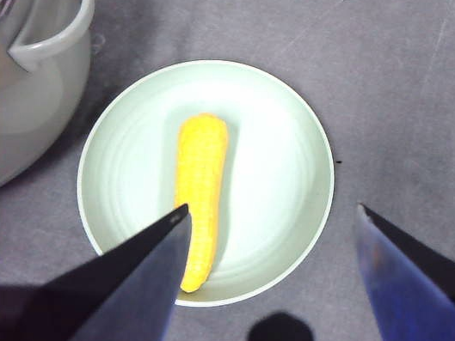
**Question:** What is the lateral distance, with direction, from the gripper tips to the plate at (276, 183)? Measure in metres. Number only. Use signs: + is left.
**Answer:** -0.002

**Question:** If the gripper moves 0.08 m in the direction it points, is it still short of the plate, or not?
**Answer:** yes

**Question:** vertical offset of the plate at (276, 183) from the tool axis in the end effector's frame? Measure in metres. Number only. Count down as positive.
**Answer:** 0.084

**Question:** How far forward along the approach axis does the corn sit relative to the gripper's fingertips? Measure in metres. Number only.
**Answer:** 0.140

